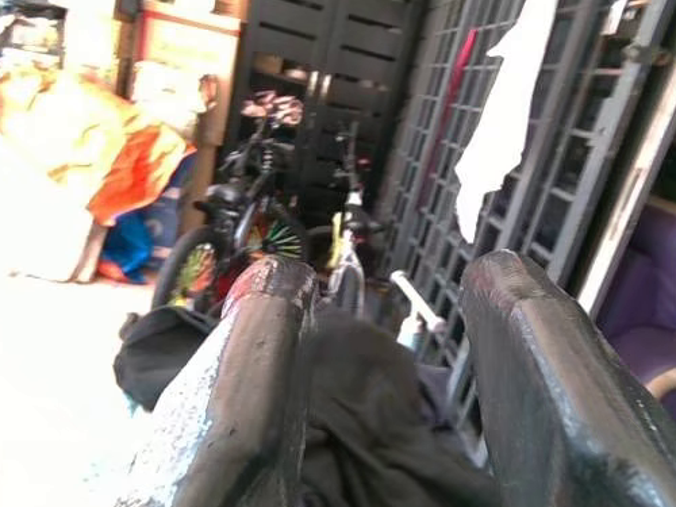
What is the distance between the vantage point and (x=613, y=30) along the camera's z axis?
3.334ft

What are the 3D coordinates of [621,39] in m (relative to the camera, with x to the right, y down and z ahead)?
(0.548, -0.413, 1.033)

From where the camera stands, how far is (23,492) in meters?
1.073

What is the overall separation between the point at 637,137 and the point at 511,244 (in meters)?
0.332

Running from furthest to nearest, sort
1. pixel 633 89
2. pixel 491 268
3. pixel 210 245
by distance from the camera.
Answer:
pixel 210 245 > pixel 633 89 > pixel 491 268

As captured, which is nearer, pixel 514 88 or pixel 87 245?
pixel 514 88

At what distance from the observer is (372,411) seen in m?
0.325

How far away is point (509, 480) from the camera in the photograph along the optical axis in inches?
2.96

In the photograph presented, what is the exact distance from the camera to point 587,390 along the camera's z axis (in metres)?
0.062

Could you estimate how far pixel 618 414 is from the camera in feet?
0.197

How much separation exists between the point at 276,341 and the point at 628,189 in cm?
120.1

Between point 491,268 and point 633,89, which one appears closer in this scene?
point 491,268

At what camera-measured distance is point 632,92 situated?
3.118 feet

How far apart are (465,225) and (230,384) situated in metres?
1.411

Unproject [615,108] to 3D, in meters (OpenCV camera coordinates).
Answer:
(0.506, -0.263, 0.975)

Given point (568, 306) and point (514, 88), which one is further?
point (514, 88)

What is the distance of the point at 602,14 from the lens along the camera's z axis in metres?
1.065

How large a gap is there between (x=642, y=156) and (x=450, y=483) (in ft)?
3.296

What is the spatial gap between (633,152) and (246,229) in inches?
44.77

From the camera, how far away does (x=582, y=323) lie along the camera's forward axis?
7.2cm

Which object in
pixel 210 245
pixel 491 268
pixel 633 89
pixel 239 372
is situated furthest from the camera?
pixel 210 245

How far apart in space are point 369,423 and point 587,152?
0.945 metres

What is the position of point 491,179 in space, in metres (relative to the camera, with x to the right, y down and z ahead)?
(0.367, -0.177, 1.294)
